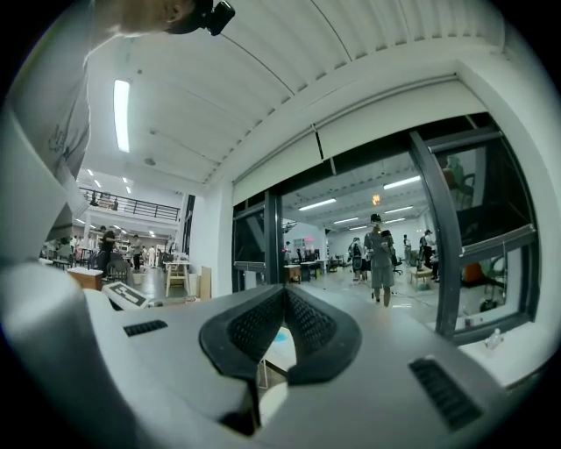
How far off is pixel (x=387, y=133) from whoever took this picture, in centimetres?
76.7 centimetres
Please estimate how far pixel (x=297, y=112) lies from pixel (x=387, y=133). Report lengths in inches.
35.2 inches
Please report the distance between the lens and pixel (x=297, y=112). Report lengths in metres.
1.137 metres
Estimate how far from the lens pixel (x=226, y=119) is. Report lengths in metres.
1.365 metres
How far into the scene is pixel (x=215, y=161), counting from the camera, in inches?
84.9 inches
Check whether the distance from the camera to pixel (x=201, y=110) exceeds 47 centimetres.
yes
